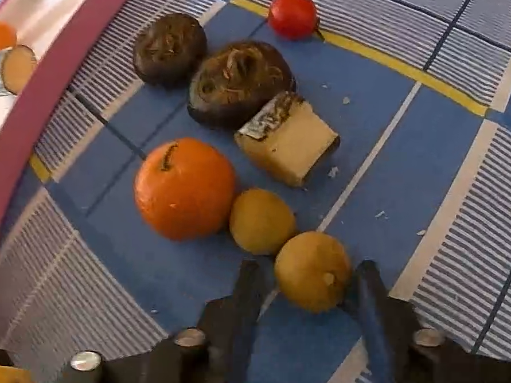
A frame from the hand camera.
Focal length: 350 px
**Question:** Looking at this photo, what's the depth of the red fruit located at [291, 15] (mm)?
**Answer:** 167 millimetres

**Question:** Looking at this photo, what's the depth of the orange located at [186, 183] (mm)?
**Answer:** 116 millimetres

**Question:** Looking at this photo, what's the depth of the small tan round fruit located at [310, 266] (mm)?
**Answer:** 110 millimetres

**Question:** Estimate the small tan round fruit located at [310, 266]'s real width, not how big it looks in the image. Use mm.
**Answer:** 25 millimetres

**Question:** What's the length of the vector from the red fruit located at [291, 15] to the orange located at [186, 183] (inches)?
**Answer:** 4.1 inches

